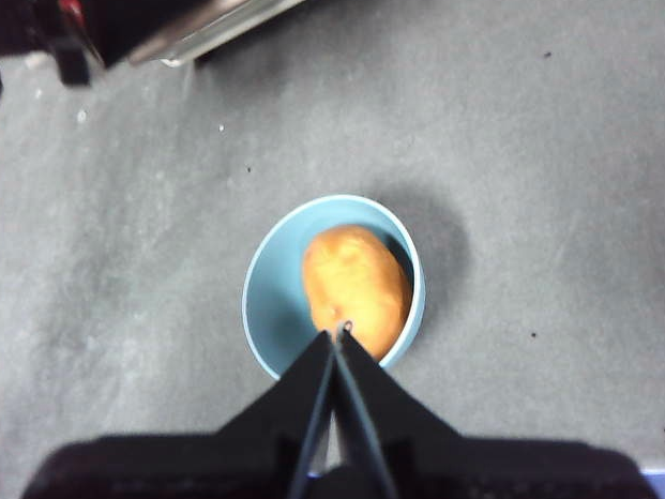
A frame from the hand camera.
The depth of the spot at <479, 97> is 33 centimetres.
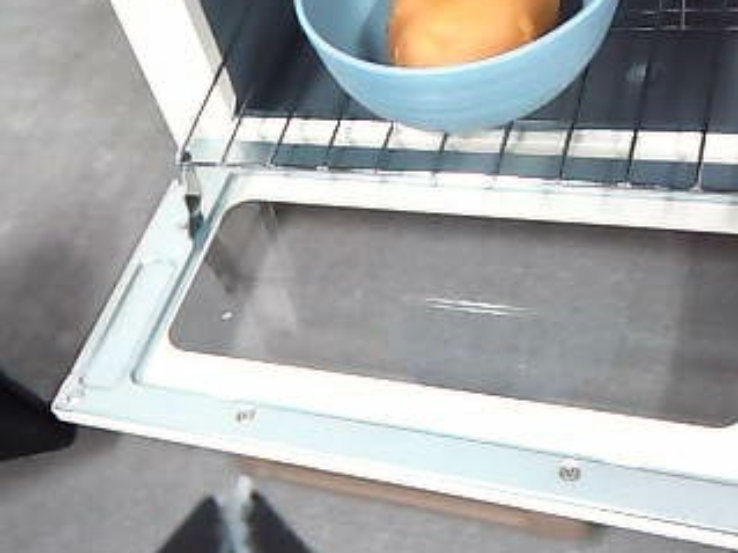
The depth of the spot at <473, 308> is 46 centimetres.
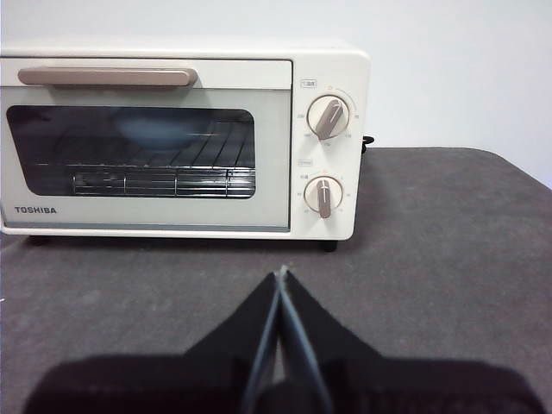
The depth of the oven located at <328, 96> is 33 centimetres.
